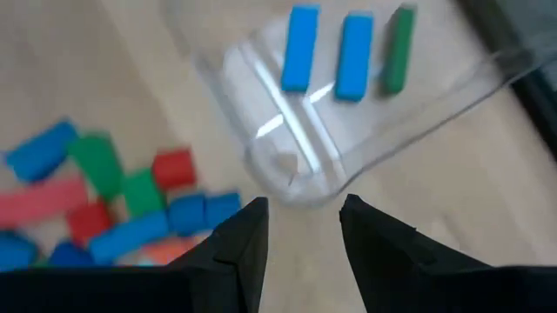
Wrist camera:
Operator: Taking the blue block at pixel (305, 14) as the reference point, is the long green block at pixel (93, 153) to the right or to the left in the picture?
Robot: left
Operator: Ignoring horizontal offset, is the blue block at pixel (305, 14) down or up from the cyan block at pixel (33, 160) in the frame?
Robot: up
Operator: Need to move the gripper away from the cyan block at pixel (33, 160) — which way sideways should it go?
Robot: right
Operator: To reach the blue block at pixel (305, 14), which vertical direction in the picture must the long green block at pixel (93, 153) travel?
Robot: up
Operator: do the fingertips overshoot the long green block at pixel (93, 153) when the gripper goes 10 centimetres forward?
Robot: no
